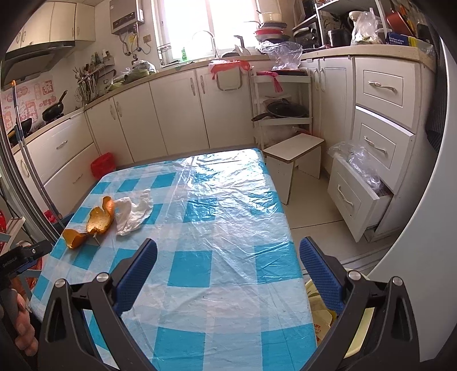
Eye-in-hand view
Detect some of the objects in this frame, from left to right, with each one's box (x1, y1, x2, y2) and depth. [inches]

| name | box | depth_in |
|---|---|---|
| orange peel | [87, 196, 115, 235] | 11.2 |
| clear plastic bag | [106, 71, 130, 92] | 41.2 |
| crumpled white tissue | [115, 189, 153, 235] | 11.5 |
| clear plastic bag | [125, 60, 157, 83] | 39.3 |
| white storage rack | [251, 71, 312, 150] | 37.3 |
| black frying pan | [252, 99, 309, 122] | 40.7 |
| clear plastic bag | [256, 125, 296, 148] | 43.3 |
| clear plastic bag | [258, 41, 303, 70] | 29.0 |
| white stool | [263, 134, 324, 205] | 31.1 |
| clear plastic bag | [327, 142, 383, 192] | 21.0 |

